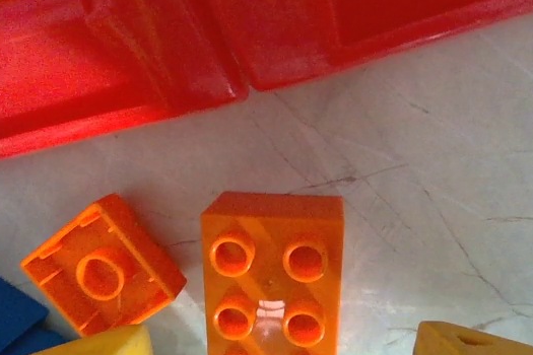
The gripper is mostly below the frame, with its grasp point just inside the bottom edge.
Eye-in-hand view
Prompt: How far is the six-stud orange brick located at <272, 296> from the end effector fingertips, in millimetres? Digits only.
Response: 12

